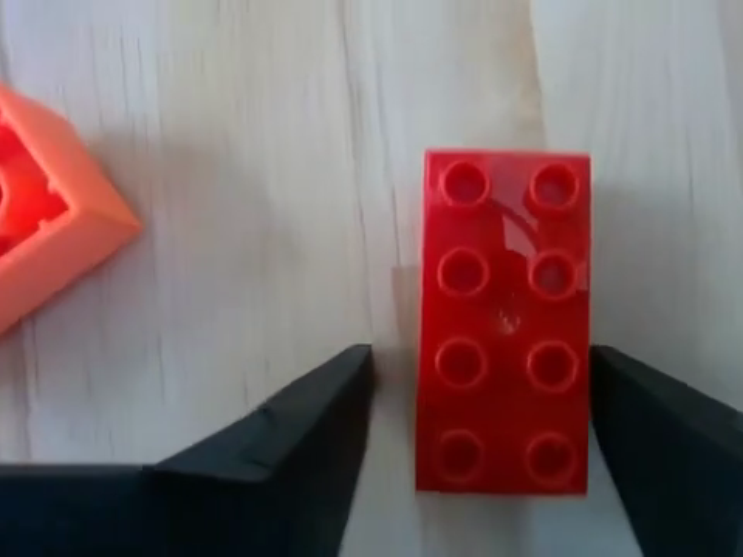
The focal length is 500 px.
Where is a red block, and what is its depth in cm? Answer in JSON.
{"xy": [503, 416], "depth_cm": 8.7}
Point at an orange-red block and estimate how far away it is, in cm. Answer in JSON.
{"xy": [39, 217], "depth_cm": 9.1}
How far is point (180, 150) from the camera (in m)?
0.11
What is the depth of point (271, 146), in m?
0.11
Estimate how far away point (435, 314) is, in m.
0.09
